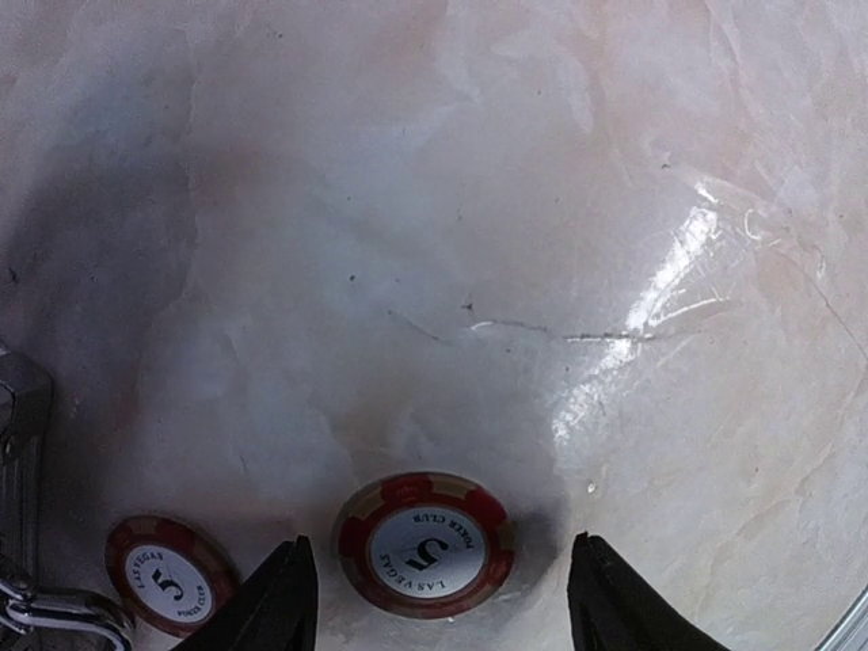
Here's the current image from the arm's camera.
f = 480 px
The red-and-white poker chip at 426,539 is at a depth of 10 cm.
